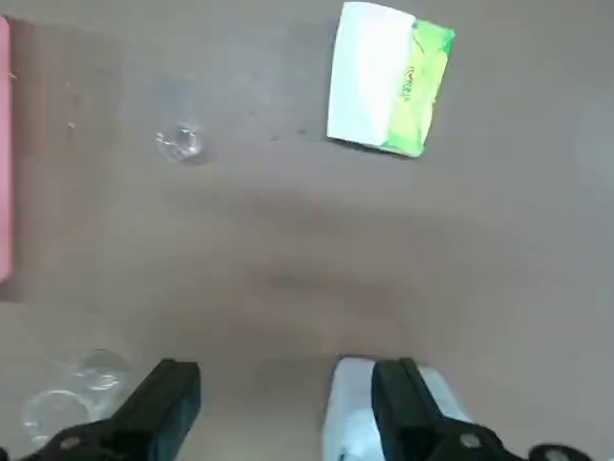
<question>Please report the distance between the lens and the green tissue pack. Round it. Tell me briefly.</question>
<answer>Roughly 40 cm.</answer>
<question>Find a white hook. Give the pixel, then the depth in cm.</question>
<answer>The camera can't see the white hook from here.</answer>
<question>How much distance separates the camera from the spot at pixel (x=119, y=321)? Round it. Tell me briefly.</question>
<answer>Roughly 53 cm.</answer>
<question>What's the camera depth reading for the spot at pixel (x=60, y=101)? Round it. Tell me briefly.</question>
<answer>About 47 cm from the camera.</answer>
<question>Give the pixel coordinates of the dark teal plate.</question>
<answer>I can't find the dark teal plate in this picture.</answer>
